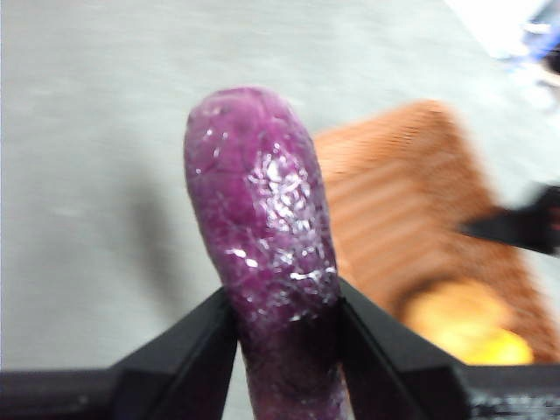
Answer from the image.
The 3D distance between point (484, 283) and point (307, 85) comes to 36.7 centimeters.
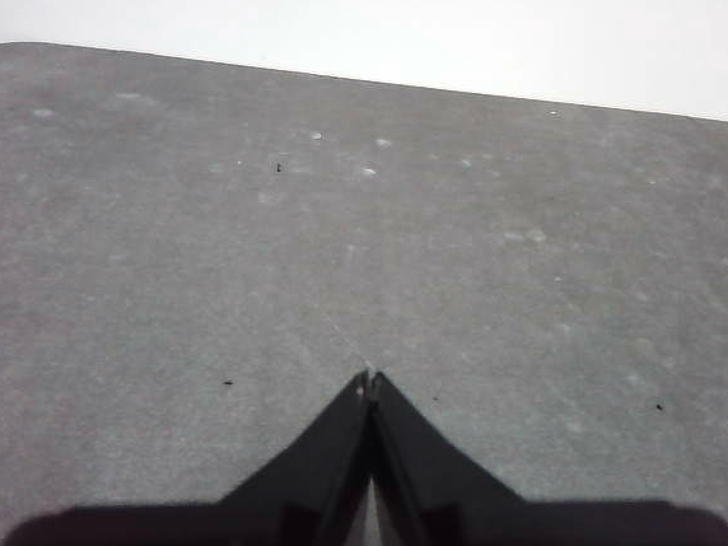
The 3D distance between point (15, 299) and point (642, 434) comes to 32.8 centimeters.
